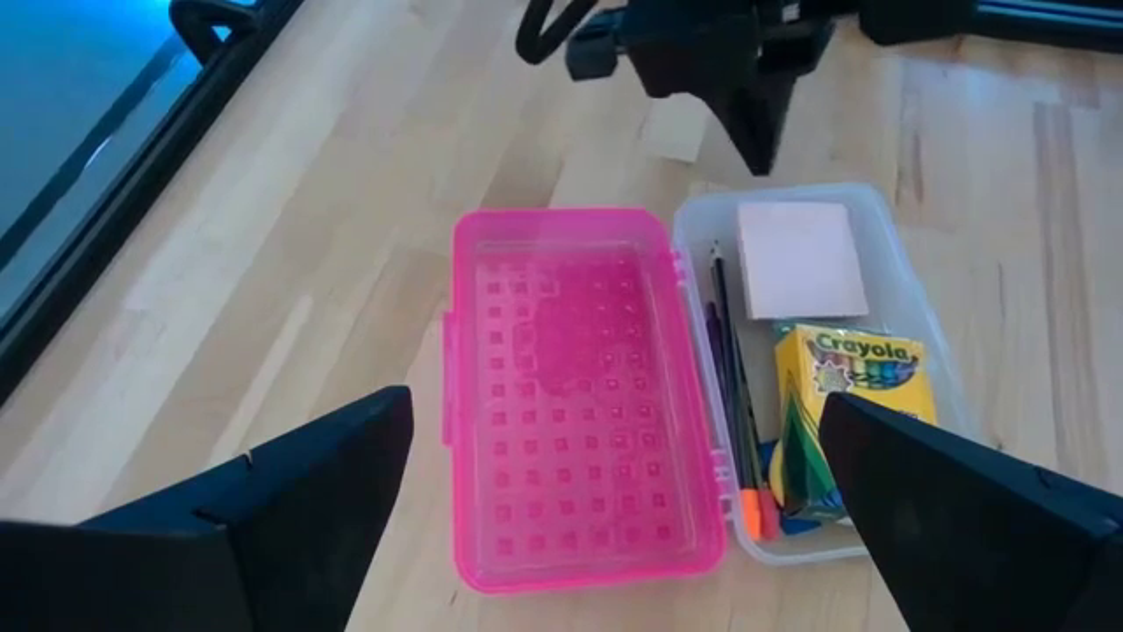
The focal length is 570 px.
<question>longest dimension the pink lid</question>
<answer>8.7 inches</answer>
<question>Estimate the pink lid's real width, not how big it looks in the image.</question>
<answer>5.8 inches</answer>
